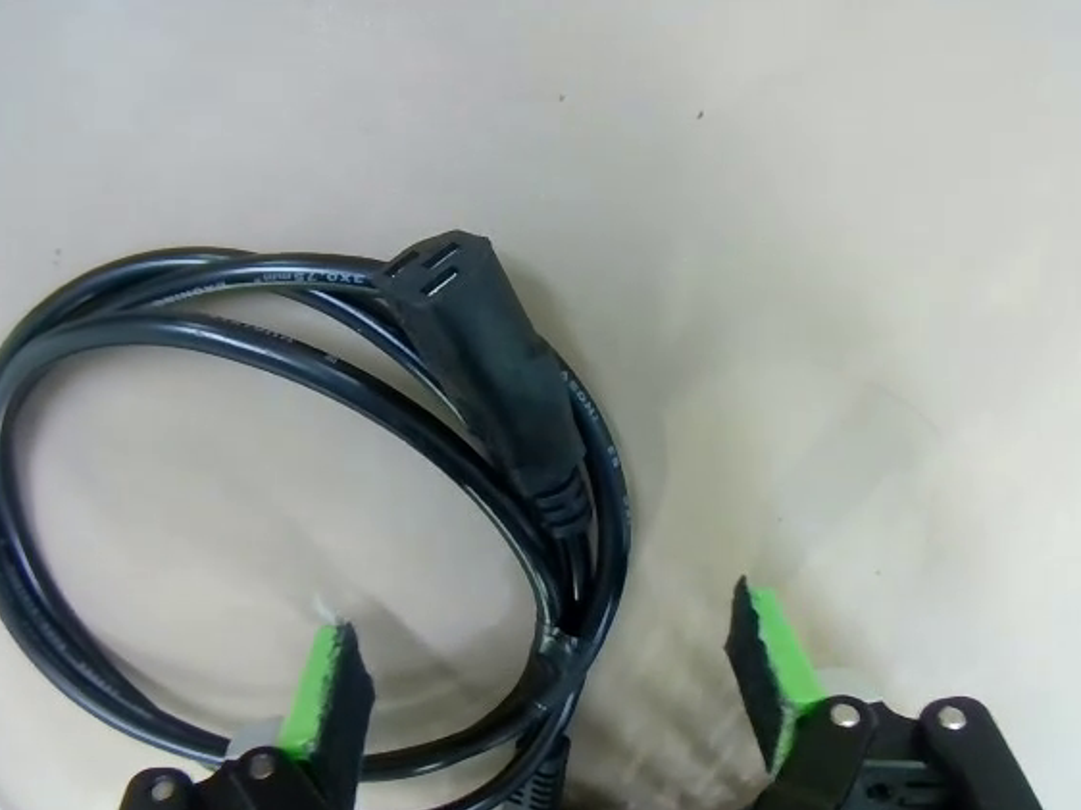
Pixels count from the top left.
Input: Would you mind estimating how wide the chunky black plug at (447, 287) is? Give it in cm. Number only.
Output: 1.8
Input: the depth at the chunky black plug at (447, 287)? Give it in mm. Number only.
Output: 96
